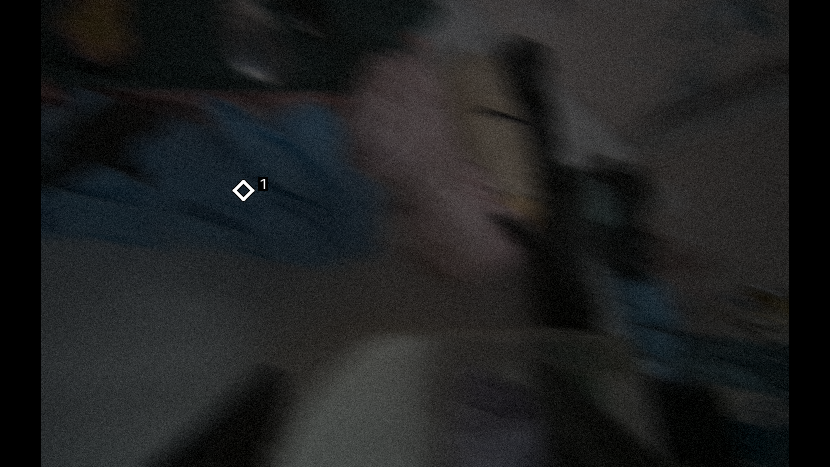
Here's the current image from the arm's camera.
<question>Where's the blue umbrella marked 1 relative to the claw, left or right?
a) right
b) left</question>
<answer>b)</answer>
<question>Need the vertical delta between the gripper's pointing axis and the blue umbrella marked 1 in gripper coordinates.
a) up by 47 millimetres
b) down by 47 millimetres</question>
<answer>a)</answer>
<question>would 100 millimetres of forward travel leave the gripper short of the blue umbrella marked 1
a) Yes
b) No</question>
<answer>b)</answer>
